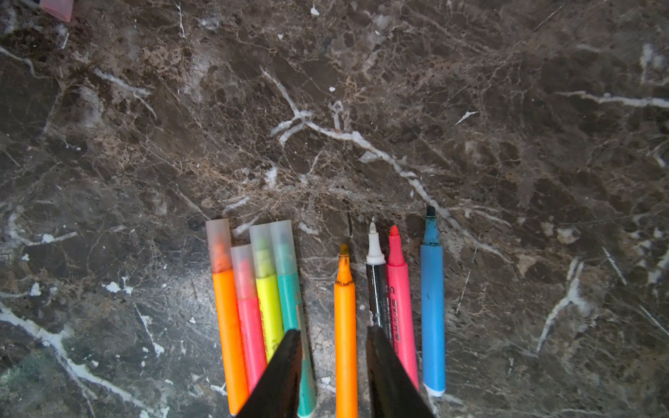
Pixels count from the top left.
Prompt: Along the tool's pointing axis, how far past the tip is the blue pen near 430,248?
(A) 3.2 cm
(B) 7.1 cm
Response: (B) 7.1 cm

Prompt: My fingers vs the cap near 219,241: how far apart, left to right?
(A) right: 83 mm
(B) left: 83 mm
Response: (B) left: 83 mm

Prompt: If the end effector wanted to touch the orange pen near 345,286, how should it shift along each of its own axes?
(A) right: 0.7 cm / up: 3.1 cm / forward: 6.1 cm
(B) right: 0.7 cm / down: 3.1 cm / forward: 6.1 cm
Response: (B) right: 0.7 cm / down: 3.1 cm / forward: 6.1 cm

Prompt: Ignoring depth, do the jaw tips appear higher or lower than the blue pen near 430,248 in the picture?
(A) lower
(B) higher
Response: (A) lower

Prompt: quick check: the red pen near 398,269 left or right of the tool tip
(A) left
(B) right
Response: (B) right

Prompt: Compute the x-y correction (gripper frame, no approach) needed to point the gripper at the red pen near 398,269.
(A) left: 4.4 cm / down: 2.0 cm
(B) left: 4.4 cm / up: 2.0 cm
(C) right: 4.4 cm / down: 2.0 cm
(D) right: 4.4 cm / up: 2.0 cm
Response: (C) right: 4.4 cm / down: 2.0 cm

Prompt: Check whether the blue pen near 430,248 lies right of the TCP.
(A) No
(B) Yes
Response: (B) Yes

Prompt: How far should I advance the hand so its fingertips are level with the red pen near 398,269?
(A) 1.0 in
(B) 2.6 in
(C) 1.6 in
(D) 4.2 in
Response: (B) 2.6 in

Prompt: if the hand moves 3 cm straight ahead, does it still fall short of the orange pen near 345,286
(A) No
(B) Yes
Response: (B) Yes

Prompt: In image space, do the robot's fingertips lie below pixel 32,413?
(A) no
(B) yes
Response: (A) no

